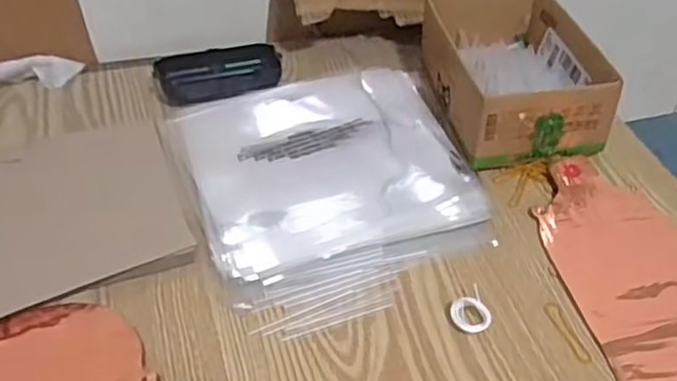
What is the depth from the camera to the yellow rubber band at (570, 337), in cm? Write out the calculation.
Opposite edges: (548, 303), (587, 363)
Real size across the line of sight ~ 5.0 cm
Size in the image = sqrt((587 - 548)**2 + (363 - 303)**2) = 72 px
Focal length ~ 670 px
Depth = focal length * real size / size in the image = 670 * 5.0 / 72 = 46.5 cm
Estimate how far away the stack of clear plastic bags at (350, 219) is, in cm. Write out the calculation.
Opposite edges: (214, 266), (478, 177)
Real size across the line of sight ~ 22.5 cm
Size in the image = sqrt((478 - 214)**2 + (266 - 177)**2) = 279 px
Depth = focal length * real size / size in the image = 670 * 22.5 / 279 = 54.0 cm
